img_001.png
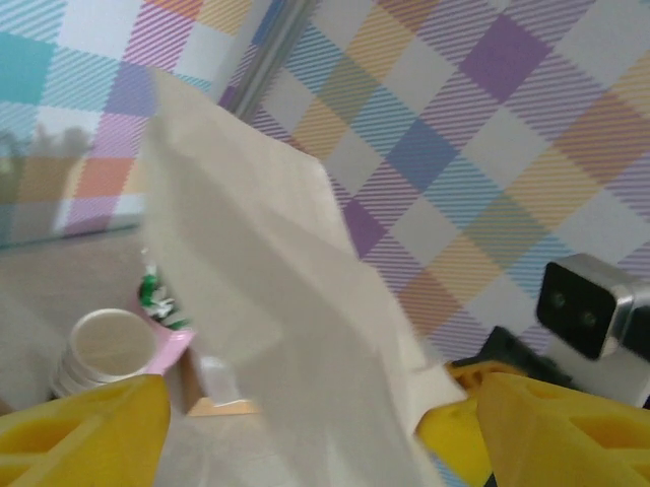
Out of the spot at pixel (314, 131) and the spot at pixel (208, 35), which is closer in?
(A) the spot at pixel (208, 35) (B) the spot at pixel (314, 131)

A

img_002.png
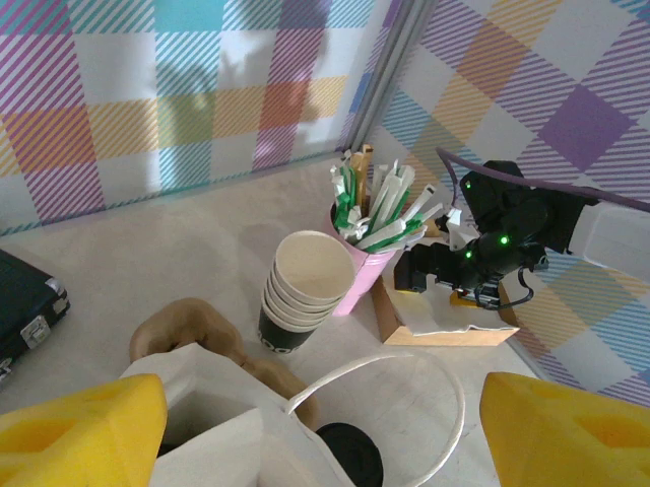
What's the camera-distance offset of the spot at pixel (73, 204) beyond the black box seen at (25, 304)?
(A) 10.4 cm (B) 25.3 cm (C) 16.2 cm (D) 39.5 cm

C

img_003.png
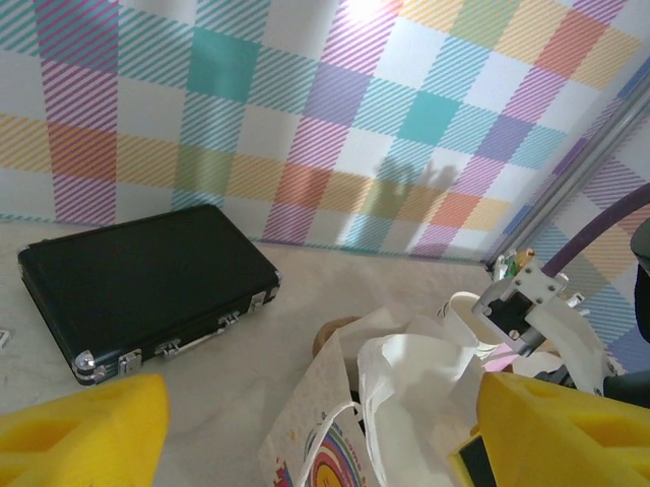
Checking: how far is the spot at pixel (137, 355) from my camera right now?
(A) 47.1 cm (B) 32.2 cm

A

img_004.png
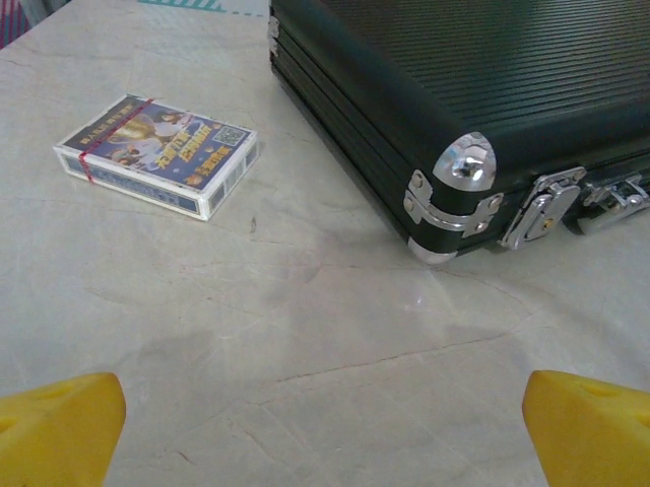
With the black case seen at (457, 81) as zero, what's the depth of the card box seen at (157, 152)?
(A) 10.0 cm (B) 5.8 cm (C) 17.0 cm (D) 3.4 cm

D

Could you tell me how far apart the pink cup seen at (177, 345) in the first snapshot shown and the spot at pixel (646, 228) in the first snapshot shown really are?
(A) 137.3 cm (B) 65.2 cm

B

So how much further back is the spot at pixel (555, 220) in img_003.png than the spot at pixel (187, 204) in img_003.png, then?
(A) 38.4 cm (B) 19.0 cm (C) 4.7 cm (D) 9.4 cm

B

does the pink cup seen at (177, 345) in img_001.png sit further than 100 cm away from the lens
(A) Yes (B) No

B

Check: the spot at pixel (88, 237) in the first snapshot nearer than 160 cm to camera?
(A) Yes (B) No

A

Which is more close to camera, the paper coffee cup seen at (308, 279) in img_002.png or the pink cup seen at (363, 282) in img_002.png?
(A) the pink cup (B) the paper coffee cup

B

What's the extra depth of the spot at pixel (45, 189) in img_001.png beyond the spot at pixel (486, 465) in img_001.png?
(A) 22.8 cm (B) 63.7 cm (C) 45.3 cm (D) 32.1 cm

C

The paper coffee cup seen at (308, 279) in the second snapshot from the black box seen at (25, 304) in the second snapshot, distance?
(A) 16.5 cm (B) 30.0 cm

B

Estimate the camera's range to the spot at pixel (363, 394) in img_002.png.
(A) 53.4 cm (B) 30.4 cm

A

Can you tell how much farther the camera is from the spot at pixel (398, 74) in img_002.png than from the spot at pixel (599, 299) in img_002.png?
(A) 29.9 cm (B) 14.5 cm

B

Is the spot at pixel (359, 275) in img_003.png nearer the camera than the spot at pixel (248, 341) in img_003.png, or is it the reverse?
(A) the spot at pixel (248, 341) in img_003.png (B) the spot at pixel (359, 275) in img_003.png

A

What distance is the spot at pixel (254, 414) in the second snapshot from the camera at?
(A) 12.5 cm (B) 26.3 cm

B

